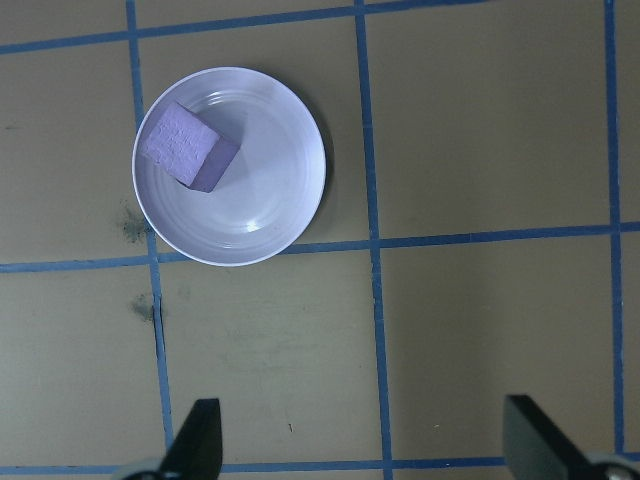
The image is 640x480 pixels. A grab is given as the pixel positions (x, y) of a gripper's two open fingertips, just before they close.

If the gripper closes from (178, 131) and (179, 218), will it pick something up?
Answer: No

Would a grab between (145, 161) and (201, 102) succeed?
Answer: Yes

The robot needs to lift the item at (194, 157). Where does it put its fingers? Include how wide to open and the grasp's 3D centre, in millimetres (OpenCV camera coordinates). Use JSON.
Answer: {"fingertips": [[159, 170], [213, 118]], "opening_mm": 76, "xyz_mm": [-138, -92, 460]}

